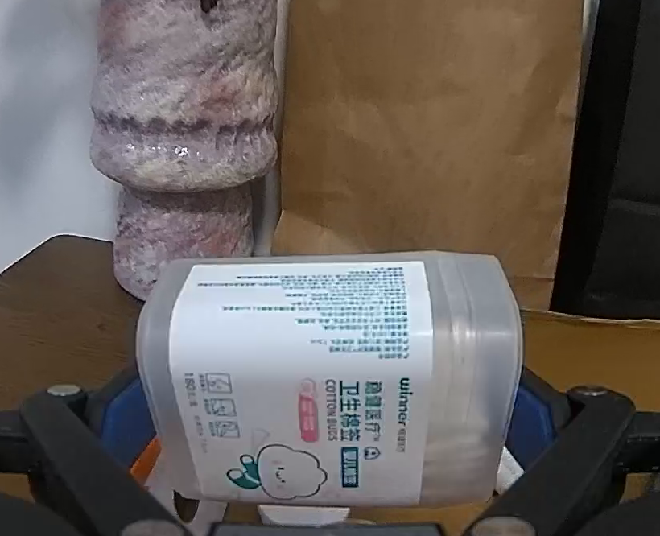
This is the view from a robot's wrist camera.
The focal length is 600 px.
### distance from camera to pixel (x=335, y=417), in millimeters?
116 mm.

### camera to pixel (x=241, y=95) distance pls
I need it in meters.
0.371 m.

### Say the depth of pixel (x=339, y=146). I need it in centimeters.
41.7 cm.

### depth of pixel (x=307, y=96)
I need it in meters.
0.416 m.

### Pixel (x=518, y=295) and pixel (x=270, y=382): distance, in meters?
0.333 m.

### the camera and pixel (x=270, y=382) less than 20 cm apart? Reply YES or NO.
YES.

